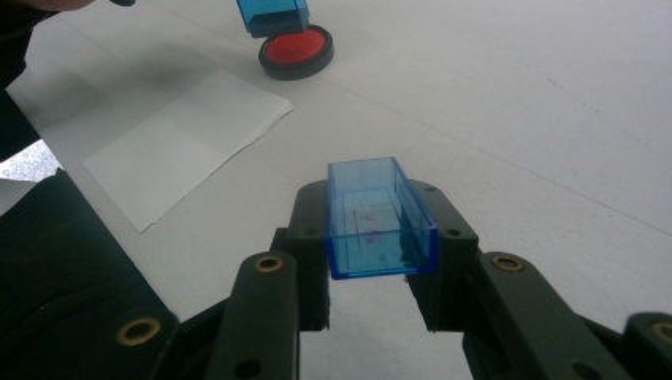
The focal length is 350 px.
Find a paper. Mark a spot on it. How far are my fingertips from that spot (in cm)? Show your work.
Where the fingertips would meet: at (362, 209), depth: about 11.2 cm
Paper: at (162, 159), depth: about 27.2 cm
Ahead = object depth - fingertip depth = 27.2 - 11.2 = 16.0 cm
Right of the fingertips: about -14.6 cm
Down from the fingertips: about -3.1 cm
Total distance = sqrt(ahead^2 + right^2 + down^2) = sqrt(16.0^2 + (-14.6)^2 + (-3.1)^2) = 21.9 cm
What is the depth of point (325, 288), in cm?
7.9
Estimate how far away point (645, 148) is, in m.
0.205
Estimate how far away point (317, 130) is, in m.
0.261
